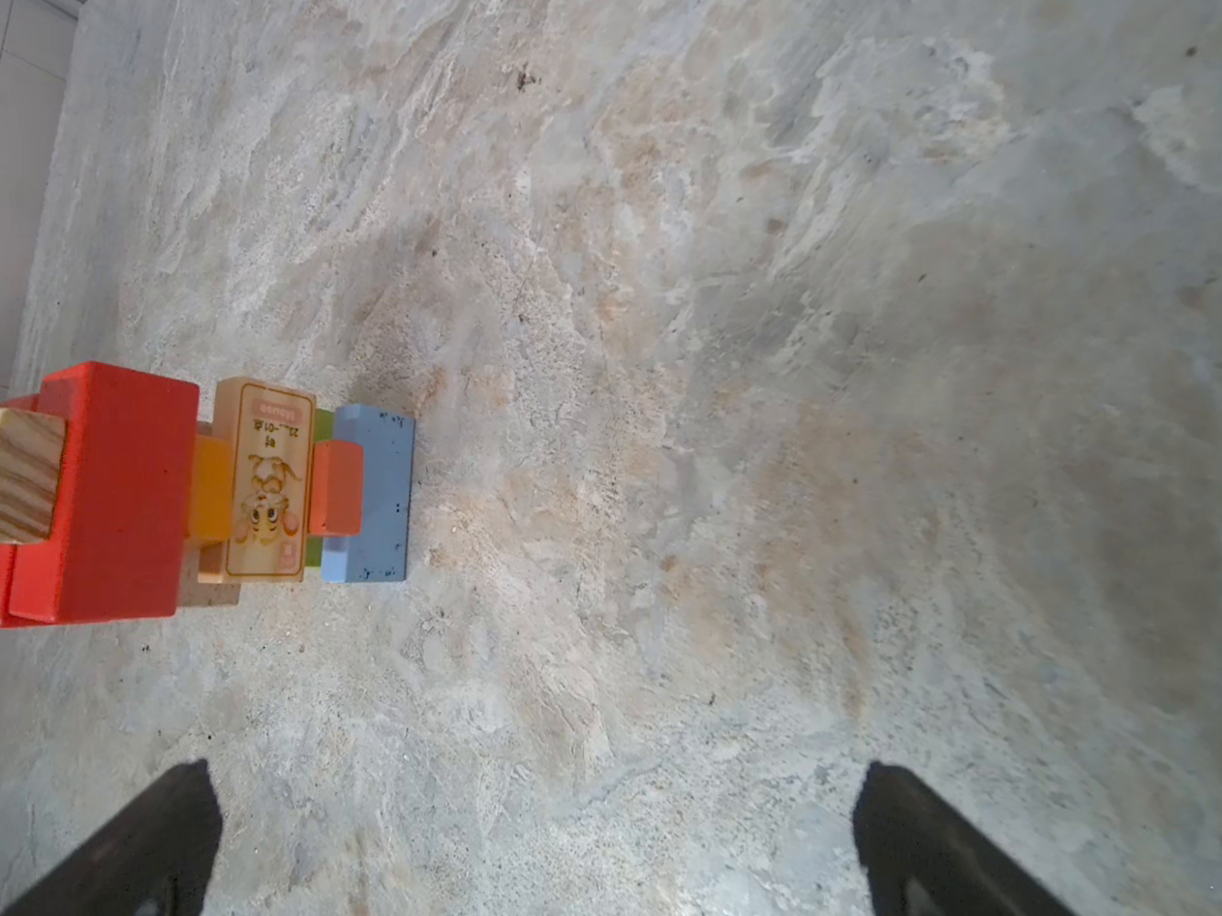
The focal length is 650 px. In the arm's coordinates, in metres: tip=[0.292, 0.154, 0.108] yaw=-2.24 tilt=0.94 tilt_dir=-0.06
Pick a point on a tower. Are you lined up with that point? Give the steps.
Tower: pixel (118, 500)
Where the gripper would land, going straight down: (752, 721)
Error right in the picture: about -0.120 m
Error up in the picture: about 0.052 m
Picture right, in the arm's axes = (cos(yaw), sin(yaw)) = (cos(-2.24), sin(-2.24)) = (-0.620, -0.784)
Picture up, in the arm's axes = (-sin(yaw), cos(yaw)) = (0.784, -0.620)
Move = error right * picture right + error up * picture up = -0.120 * (-0.620, -0.784) + 0.052 * (0.784, -0.620) = (0.115, 0.062) m
Target = tip + move = (0.292, 0.154) + (0.115, 0.062) = (0.407, 0.216) m
Length of the move = sqrt(0.115^2 + 0.062^2) = 0.131 m
Lined up (within 0.02 m)? 0.131 >= 0.02, so no
